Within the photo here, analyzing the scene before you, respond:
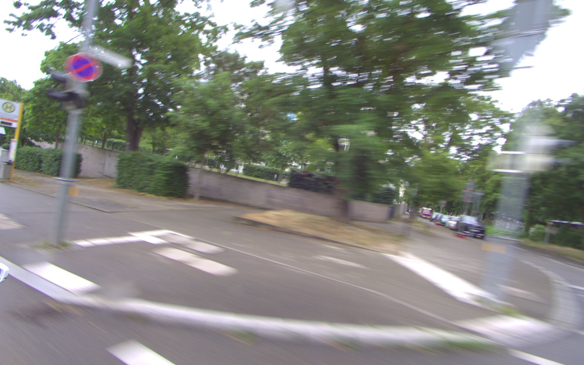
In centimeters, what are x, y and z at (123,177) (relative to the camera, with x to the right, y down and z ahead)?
(-868, -22, 1570)

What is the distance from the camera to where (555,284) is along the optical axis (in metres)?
7.85

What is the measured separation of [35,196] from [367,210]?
13.4 m

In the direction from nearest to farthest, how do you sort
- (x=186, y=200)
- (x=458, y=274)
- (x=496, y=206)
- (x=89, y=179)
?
(x=458, y=274) → (x=186, y=200) → (x=89, y=179) → (x=496, y=206)

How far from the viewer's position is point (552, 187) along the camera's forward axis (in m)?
26.2

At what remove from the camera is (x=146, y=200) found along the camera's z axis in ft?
41.8

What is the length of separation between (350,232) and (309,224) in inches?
52.4

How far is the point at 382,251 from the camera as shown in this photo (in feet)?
26.0

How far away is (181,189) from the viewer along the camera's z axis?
47.1 feet

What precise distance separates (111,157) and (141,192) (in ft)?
34.0

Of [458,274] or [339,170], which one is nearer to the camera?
[458,274]

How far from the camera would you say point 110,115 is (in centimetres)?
1710

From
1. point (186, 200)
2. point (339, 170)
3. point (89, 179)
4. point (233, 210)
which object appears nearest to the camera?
point (339, 170)

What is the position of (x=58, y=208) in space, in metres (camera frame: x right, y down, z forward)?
(-6.44, 0.68, 8.39)

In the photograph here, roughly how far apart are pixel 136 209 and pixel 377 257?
7901 millimetres

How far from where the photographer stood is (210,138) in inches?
554

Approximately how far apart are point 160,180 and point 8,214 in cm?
707

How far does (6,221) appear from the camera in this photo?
6326mm

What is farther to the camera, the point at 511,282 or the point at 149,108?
the point at 149,108

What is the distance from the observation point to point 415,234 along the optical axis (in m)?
13.4

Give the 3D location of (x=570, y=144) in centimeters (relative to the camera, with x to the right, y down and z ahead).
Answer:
(2089, -271, 2269)

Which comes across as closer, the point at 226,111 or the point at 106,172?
the point at 226,111

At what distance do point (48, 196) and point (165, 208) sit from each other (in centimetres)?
388
